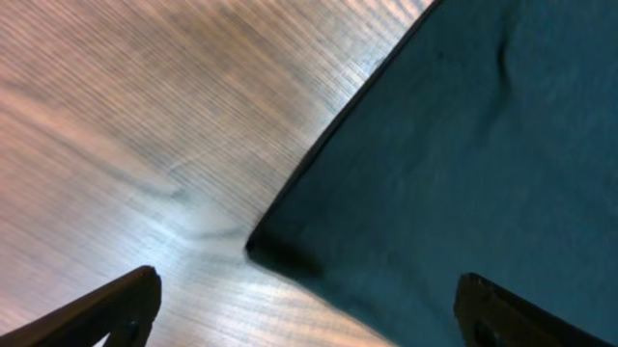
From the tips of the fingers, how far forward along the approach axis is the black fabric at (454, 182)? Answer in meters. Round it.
Approx. 0.09 meters

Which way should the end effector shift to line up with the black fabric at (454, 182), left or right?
Right

